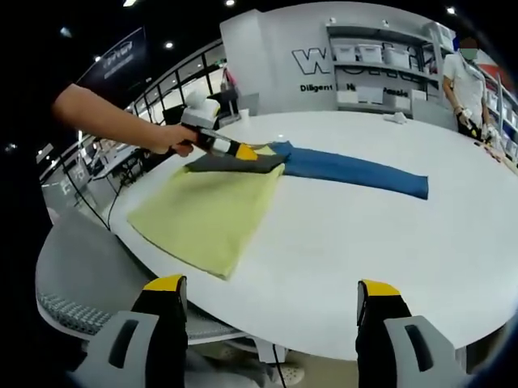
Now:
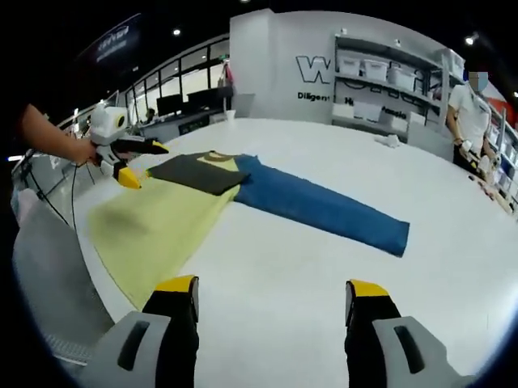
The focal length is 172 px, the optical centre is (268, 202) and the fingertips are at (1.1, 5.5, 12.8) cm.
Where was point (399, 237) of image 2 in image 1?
[422, 186]
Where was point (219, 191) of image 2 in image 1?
[267, 169]
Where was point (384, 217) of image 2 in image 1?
[407, 174]
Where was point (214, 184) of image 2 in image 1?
[260, 165]
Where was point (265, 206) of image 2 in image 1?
[312, 175]
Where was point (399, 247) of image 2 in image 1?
[423, 192]
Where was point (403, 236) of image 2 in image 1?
[425, 185]
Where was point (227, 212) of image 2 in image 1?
[281, 184]
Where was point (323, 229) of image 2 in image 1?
[364, 185]
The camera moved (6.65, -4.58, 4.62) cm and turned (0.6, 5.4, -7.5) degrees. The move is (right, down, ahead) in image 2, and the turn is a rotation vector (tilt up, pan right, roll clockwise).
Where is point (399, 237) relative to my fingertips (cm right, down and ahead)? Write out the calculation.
In image 1: (422, 186)
Lens distortion: too large to triangulate
Estimated depth ≈ 20.8 cm
Right of the camera ≈ 20.6 cm
Down from the camera ≈ 5.6 cm
Offset = (right, down, depth) - fingertips = (20.6, 5.6, 20.8) - (1.1, 5.5, 12.8) = (19.5, 0.1, 8.0) cm
Between the fingers? no
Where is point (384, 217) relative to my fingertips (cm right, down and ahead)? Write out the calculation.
In image 1: (407, 174)
Lens distortion: too large to triangulate
Estimated depth ≈ 25.2 cm
Right of the camera ≈ 20.4 cm
Down from the camera ≈ 2.6 cm
Offset = (right, down, depth) - fingertips = (20.4, 2.6, 25.2) - (1.1, 5.5, 12.8) = (19.3, -2.9, 12.4) cm
Between the fingers? no
